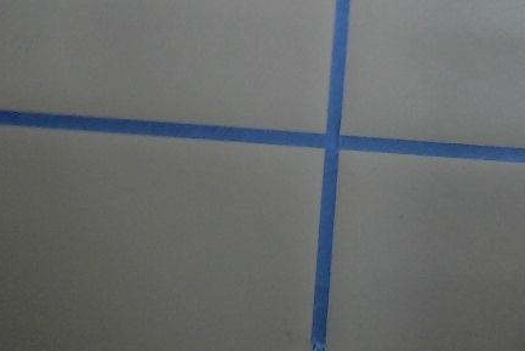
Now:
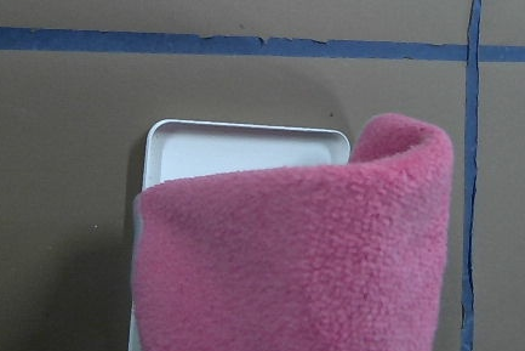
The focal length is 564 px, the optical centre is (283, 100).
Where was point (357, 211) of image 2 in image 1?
out of view
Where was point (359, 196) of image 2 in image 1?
out of view
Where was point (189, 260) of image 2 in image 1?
out of view
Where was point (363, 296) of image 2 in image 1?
out of view
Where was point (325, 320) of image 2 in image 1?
out of view
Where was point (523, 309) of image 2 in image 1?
out of view
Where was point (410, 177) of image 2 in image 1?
out of view
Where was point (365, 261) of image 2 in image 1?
out of view
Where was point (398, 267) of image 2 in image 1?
out of view
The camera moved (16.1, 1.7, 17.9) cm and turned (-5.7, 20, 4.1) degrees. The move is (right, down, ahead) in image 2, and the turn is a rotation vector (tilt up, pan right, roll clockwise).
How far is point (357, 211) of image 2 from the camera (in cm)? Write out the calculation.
Match in image 1: out of view, so can't triangulate
Depth ≈ 15.2 cm
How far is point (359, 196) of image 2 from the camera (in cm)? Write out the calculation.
Match in image 1: out of view, so can't triangulate
Depth ≈ 15.2 cm
